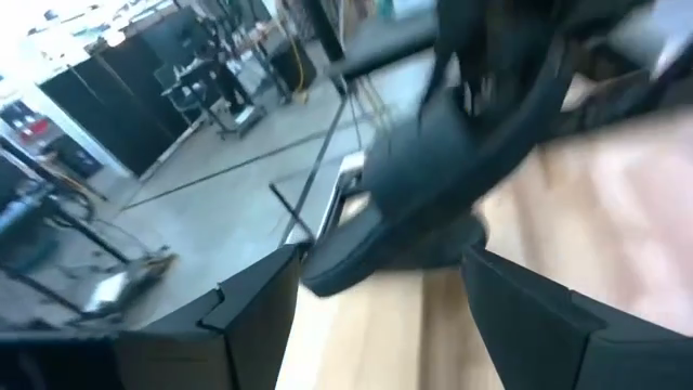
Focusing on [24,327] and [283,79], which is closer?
[24,327]

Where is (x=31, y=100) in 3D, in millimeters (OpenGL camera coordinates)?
(-3899, 1204, -4259)

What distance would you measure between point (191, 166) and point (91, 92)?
164.6cm

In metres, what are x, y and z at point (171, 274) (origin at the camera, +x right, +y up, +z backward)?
(-1.405, -0.601, -2.752)

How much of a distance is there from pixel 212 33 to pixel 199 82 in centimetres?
66.1

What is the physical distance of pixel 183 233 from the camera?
3197mm

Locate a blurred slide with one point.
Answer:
(412, 206)

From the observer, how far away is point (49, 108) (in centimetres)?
436.8

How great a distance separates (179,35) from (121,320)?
3051 millimetres

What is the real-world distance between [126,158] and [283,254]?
5.822 metres

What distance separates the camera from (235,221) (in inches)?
112.43

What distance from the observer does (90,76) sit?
4540 millimetres

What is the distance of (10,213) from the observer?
2.315 meters

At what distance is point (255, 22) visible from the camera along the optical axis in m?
4.612

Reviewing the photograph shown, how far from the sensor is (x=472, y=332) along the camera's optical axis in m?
0.403

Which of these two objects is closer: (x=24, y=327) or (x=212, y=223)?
(x=24, y=327)

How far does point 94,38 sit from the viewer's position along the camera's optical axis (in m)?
4.443

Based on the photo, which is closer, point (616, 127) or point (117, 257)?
point (616, 127)
